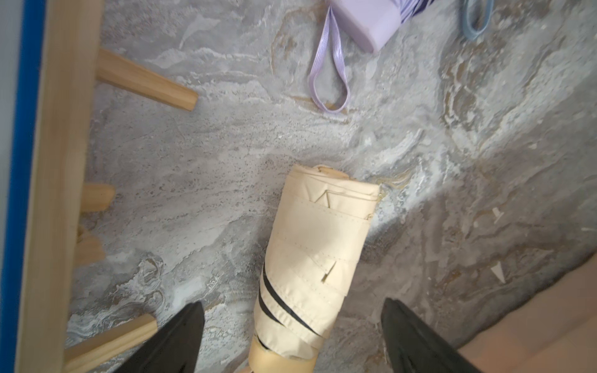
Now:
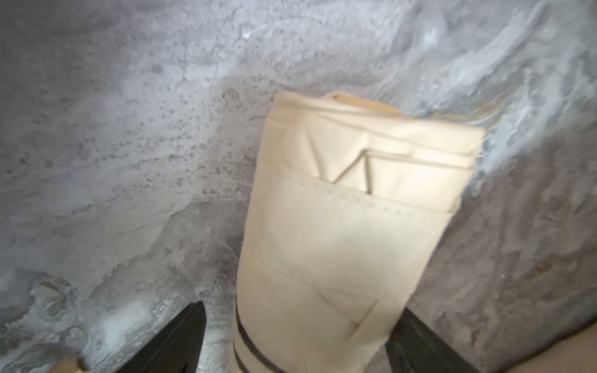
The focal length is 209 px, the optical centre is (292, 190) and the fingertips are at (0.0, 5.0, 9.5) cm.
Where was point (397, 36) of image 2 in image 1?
[351, 140]
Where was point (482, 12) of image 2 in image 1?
[392, 132]
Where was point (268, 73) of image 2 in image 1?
[288, 153]
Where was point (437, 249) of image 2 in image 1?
[383, 255]
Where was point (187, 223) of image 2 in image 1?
[237, 227]
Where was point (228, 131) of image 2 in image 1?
[266, 179]
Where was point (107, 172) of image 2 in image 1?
[201, 196]
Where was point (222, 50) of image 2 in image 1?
[268, 142]
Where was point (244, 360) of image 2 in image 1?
[266, 302]
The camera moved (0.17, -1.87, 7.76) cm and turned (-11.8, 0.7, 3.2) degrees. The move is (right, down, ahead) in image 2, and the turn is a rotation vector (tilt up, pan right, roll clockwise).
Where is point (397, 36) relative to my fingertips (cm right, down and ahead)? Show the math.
Same point in image 1: (351, 140)
Lens distortion: small
Corrected for the turn = (351, 140) rotated by (11.8, -0.7, -3.2) degrees = (348, 88)
Shift in y = 88 - 36 = 52 px
Pixels from centre = 88 - 190 = -102 px
Depth = (focal length * move down - pixels from centre * move ahead) / shift = (209 * (-1.87) - (-102) * 7.76) / 52 = (-390.83 - (-791.52)) / 52 = 400.69 / 52 = 7.7 cm
Right of the camera ≈ 3.9 cm
Down from the camera ≈ -5.3 cm
Offset = (right, down, depth) - fingertips = (3.9, -5.3, 7.7) - (0.0, 5.0, 9.5) = (3.9, -10.3, -1.8) cm
Would closing now pinch that exact spot? no
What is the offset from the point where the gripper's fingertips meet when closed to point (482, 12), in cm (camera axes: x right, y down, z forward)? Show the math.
Same point in image 1: (392, 132)
Lens distortion: small
Corrected for the turn = (392, 132) rotated by (11.8, -0.7, -3.2) degrees = (392, 76)
Shift in x = 392 - 482 = -90 px
Pixels from centre = 392 - 292 = 100 px
Depth = (focal length * move right - pixels from centre * move ahead) / shift = (209 * 0.17 - 100 * 7.76) / (-90) = (35.53 - 776) / (-90) = -740.47 / (-90) = 8.2 cm
Right of the camera ≈ 7.5 cm
Down from the camera ≈ -6.6 cm
Offset = (right, down, depth) - fingertips = (7.5, -6.6, 8.2) - (0.0, 5.0, 9.5) = (7.5, -11.6, -1.3) cm
Would closing now pinch that exact spot? no
